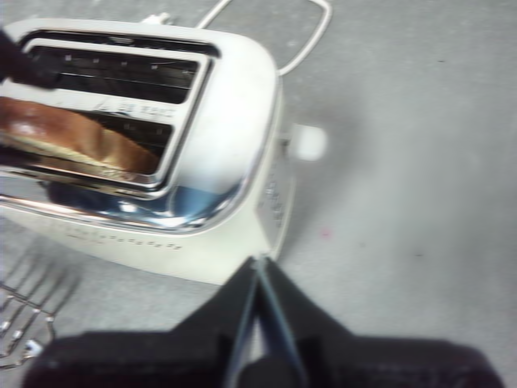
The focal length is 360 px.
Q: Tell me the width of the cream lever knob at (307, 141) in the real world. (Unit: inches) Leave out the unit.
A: 1.1
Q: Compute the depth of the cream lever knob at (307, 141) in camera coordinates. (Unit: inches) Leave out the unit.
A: 10.7
